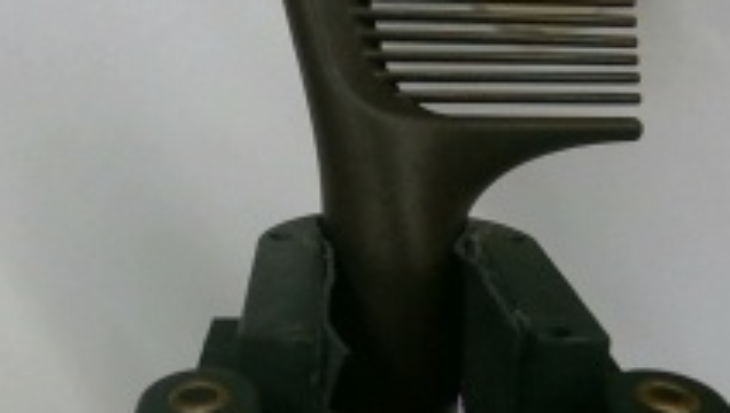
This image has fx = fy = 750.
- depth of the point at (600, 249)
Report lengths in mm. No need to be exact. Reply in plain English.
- 215mm.
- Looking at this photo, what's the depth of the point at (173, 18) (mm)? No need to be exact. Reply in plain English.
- Roughly 231mm from the viewpoint.
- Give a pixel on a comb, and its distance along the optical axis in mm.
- (459, 15), 84mm
